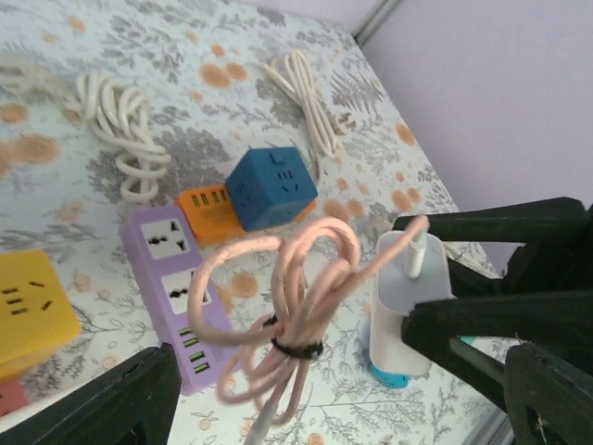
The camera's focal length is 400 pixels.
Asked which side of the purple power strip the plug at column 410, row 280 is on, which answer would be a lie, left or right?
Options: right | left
left
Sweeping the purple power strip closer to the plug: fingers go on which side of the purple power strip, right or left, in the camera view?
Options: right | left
left
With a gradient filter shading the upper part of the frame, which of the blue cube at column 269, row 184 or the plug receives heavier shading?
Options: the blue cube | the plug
the blue cube
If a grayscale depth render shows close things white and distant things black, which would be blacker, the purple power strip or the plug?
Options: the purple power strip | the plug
the purple power strip
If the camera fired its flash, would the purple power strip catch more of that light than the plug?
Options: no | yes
no
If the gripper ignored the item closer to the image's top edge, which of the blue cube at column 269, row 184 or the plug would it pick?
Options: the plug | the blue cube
the plug
